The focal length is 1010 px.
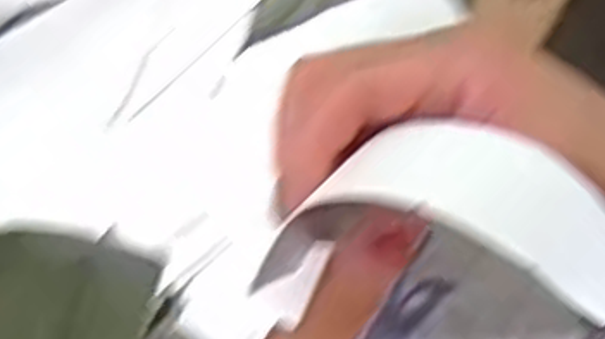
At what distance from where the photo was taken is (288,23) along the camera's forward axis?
37.6 cm

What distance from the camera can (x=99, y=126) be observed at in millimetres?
368

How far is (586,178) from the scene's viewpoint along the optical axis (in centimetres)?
29.1

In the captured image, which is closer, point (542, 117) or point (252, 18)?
point (542, 117)

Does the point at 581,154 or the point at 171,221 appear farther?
the point at 171,221

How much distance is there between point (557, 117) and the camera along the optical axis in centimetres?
29.7

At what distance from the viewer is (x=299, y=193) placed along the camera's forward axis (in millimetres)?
293

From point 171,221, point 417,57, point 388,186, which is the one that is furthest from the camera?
point 171,221

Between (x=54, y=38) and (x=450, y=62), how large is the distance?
0.528 feet

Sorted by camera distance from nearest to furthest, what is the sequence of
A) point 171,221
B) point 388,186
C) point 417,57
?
point 388,186 → point 417,57 → point 171,221

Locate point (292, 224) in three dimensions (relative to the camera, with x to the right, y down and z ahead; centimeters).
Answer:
(-0.3, 1.6, 28.7)

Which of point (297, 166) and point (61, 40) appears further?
point (61, 40)

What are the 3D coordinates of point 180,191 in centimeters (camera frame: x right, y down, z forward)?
(-4.2, 0.8, 35.5)

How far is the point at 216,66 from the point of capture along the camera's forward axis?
37.1 centimetres

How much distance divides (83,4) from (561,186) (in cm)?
19.8

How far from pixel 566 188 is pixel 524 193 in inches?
0.60

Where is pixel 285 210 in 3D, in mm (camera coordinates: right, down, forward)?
(-5, 12, 294)

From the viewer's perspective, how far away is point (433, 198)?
0.879 feet

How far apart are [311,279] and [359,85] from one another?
0.247 feet

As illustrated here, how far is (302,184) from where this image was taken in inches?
11.53

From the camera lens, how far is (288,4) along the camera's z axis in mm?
380

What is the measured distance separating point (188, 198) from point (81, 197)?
0.04m

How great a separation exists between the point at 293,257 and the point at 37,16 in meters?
0.16
